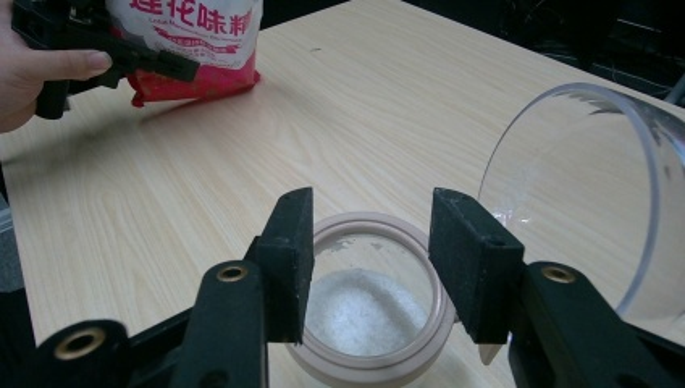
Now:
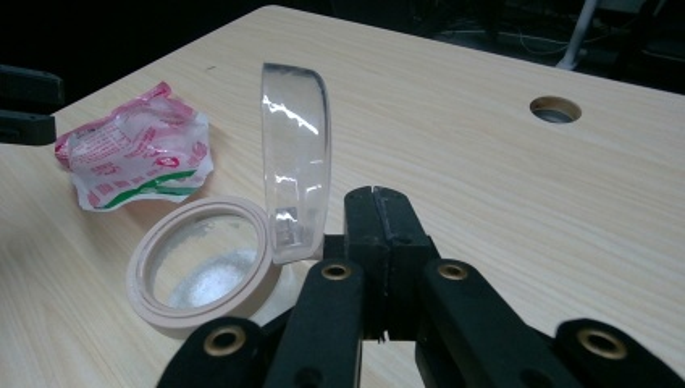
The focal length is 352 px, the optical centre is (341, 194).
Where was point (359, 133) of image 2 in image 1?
[480, 154]
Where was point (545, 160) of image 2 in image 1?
out of view
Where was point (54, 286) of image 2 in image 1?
[142, 254]
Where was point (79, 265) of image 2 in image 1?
[170, 237]
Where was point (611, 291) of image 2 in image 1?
out of view
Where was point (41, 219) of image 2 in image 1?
[134, 176]
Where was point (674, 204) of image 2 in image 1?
out of view
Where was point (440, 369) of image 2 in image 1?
on the gripper
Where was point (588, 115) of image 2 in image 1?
out of view
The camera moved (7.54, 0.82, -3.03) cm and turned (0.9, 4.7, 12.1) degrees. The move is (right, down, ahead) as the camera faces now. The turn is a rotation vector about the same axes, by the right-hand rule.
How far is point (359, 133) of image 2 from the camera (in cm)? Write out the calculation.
In image 1: (480, 154)
Lens distortion: small
Without the rotation = (480, 154) rotated by (-0.9, -4.7, -12.1) degrees = (437, 136)
Parallax in x = 437 − 359 = 78 px
Pixels from centre = 437 − 341 = 96 px
Depth = (focal length × move right − pixels from centre × move ahead) ÷ parallax = (352 × 7.54 − 96 × (-3.03)) ÷ 78 = (2654.08 − (-290.88)) ÷ 78 = 2944.96 ÷ 78 = 37.8 cm
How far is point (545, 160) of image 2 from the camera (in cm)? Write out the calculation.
In image 1: out of view, so can't triangulate
Depth by eye ≈ 32.1 cm
